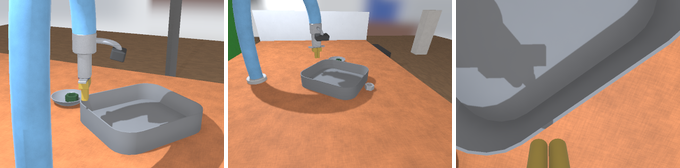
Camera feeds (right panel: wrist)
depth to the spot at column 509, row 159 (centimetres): 22.8
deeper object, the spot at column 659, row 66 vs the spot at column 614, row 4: spot at column 659, row 66
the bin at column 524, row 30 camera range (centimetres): 18.1
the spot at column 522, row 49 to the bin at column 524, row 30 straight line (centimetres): 2.1
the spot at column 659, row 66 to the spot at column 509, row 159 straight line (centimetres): 22.3
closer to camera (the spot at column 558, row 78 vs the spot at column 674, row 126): spot at column 558, row 78
